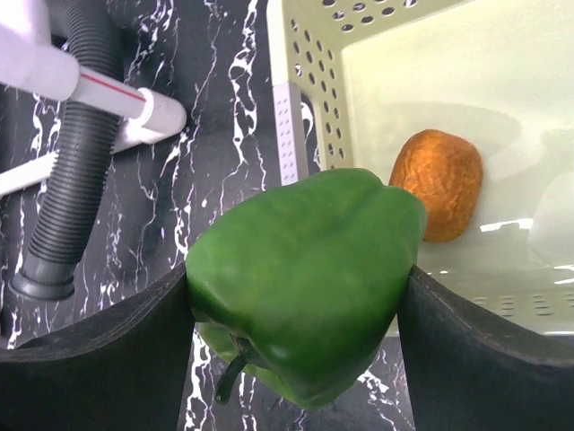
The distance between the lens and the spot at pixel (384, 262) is 119 millimetres.
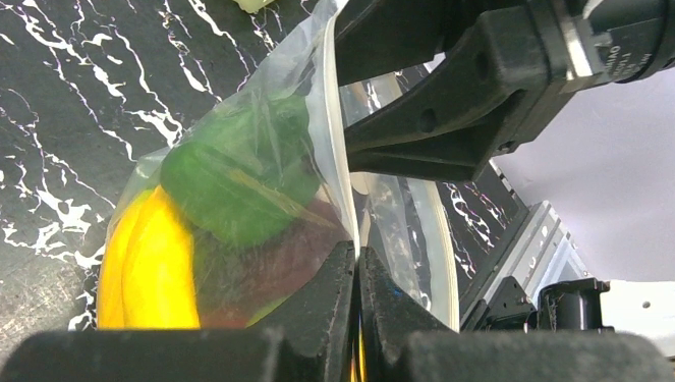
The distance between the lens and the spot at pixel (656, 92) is 536 millimetres.
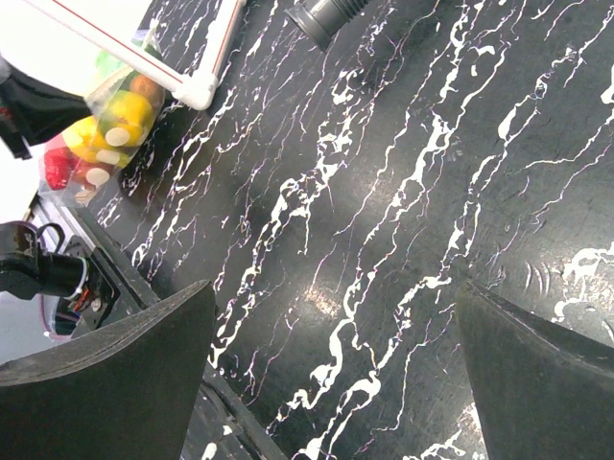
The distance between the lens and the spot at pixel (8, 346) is 779 millimetres.
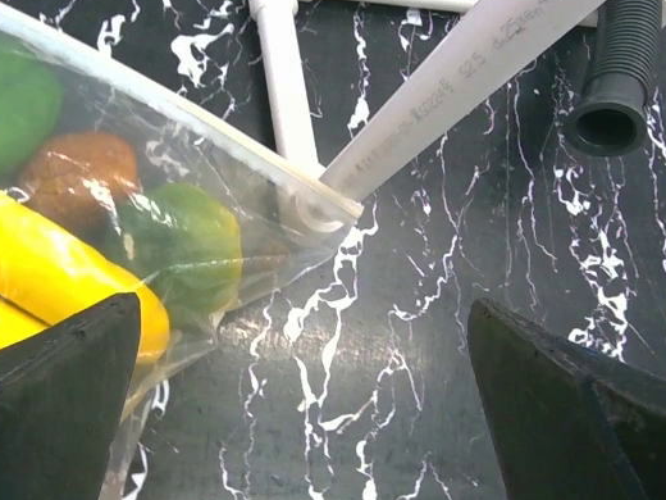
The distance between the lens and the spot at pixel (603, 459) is 83 millimetres.
